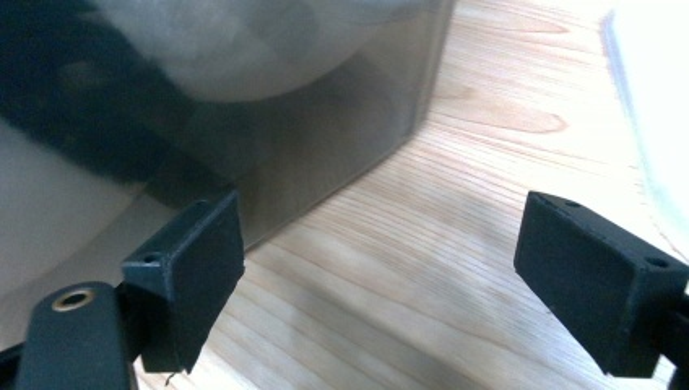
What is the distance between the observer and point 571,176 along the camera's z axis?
0.136 meters

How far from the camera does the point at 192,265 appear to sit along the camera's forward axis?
0.069 meters

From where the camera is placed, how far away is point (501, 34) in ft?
0.602

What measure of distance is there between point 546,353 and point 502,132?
8.7cm

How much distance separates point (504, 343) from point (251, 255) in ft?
0.304

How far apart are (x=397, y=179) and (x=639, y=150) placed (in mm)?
95

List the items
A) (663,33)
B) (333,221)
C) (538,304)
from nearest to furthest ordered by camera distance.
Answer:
(538,304) < (333,221) < (663,33)

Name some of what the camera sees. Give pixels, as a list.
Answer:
- box wall [268,147]

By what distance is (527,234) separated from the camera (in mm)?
87

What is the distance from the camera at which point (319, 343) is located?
116 mm

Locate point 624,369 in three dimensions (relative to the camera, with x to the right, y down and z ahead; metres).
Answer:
(0.052, 0.032, 0.065)

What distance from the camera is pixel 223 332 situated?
0.402 ft

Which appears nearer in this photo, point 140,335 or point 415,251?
point 140,335

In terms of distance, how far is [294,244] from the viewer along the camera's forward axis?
136 mm

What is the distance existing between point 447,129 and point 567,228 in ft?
0.290

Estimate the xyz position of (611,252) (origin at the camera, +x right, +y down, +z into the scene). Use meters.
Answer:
(0.050, 0.011, 0.065)

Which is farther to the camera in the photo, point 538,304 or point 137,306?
point 538,304

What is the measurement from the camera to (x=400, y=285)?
12.3 centimetres
